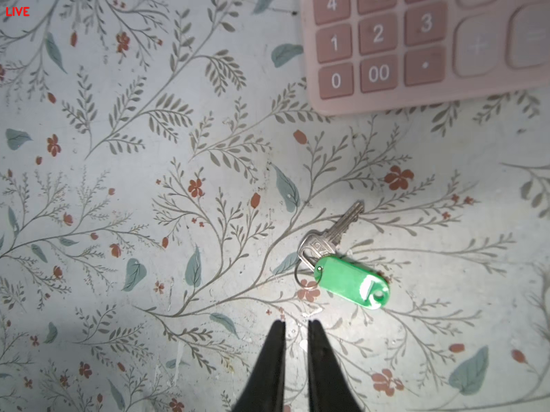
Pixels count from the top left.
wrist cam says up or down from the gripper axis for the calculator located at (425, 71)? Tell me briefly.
Up in the wrist-cam view.

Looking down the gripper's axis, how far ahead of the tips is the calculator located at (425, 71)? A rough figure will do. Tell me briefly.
It's 7 cm.

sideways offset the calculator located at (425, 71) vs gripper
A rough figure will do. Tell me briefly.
Maybe 6 cm to the right.

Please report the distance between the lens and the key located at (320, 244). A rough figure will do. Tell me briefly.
The key located at (320, 244) sits about 15 cm away.

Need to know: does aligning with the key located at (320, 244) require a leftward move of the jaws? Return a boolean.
false

